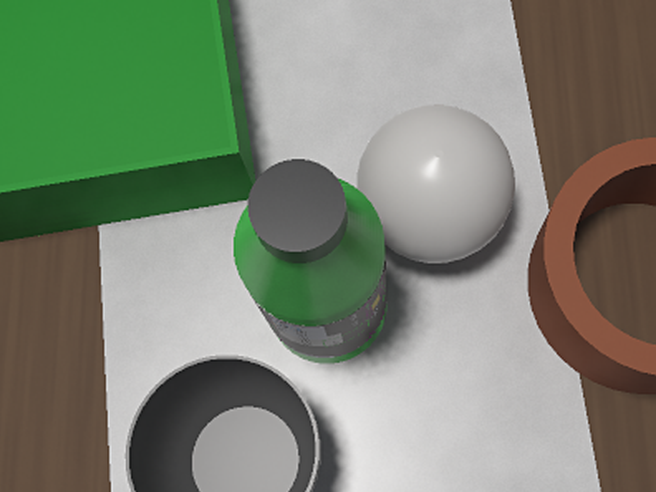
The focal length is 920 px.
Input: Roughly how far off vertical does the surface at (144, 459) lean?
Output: Approximately 6 degrees.
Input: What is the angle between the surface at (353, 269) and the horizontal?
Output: Approximately 63 degrees.
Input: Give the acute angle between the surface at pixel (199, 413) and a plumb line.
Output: Approximately 23 degrees.
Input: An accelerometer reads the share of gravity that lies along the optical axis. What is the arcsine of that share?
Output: Approximately 73 degrees.
